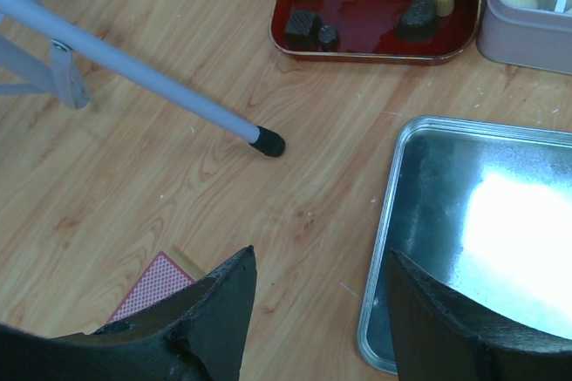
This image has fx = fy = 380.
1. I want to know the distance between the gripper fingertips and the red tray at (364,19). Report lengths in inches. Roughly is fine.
10 inches
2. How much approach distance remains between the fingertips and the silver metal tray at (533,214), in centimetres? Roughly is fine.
8 centimetres
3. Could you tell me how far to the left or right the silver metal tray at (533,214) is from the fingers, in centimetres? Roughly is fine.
Right: 15 centimetres
